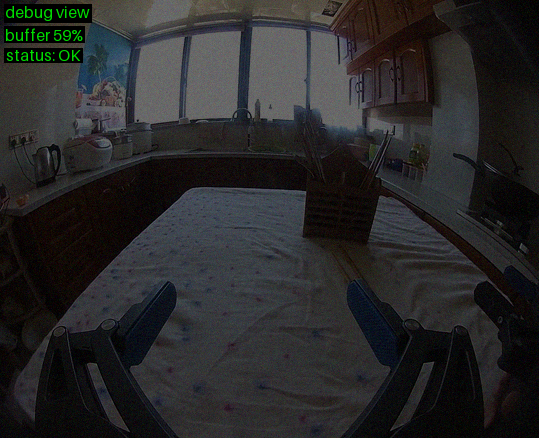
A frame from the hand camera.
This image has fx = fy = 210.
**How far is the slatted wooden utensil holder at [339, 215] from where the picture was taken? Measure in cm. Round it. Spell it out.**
thirty-eight centimetres

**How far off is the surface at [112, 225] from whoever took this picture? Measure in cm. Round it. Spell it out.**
one hundred centimetres

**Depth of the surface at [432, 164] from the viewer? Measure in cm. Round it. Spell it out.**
seventy-seven centimetres

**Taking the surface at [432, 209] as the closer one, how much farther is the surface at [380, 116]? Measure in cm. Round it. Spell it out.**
one hundred seven centimetres

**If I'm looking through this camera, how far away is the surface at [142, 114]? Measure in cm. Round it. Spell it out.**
one hundred eighty-eight centimetres

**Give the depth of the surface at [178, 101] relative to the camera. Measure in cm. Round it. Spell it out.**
one hundred eighty-five centimetres

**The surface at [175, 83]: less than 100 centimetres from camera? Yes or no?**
no

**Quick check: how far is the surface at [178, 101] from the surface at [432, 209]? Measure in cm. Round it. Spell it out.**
two hundred thirty-three centimetres

